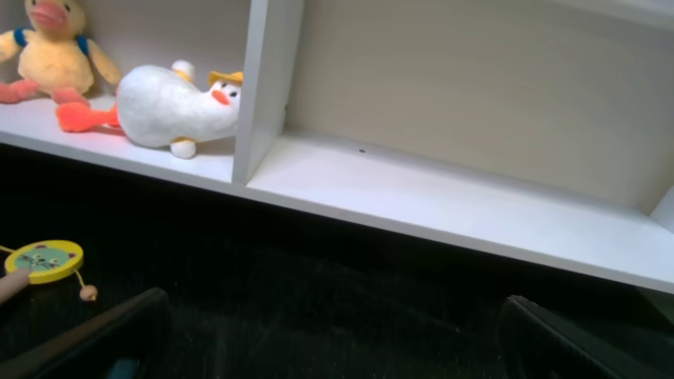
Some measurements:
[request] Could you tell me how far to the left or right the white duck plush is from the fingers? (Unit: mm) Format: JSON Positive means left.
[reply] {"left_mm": 154}
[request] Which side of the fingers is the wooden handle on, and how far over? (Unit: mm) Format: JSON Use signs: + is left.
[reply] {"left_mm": 244}
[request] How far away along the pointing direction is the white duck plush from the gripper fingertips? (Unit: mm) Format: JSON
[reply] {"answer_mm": 231}
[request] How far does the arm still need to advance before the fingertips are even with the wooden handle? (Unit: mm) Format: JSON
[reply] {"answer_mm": 118}
